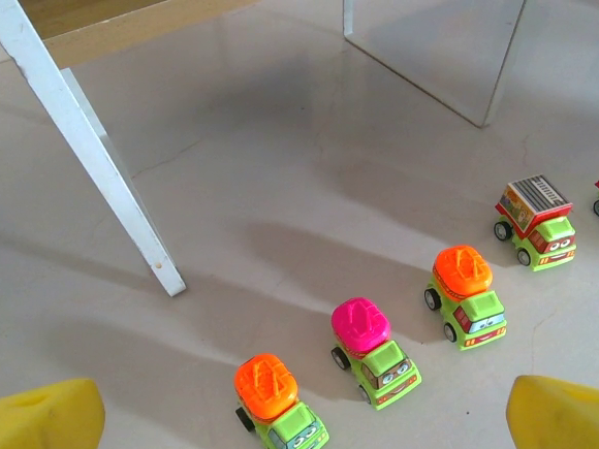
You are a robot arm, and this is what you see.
**Give the straight-line distance between the white shelf leg located at (5,18) and the tool tip. Answer in cm. Return JSON.**
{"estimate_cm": 14.8}

**In the approach direction, what's the distance between the fingertips and the orange-topped car located at (458,291)? Answer in cm. Return JSON.**
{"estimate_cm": 11.5}

**Is the gripper lined up with the orange-topped car located at (458,291) to within 5 centimeters? Return JSON.**
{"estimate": false}

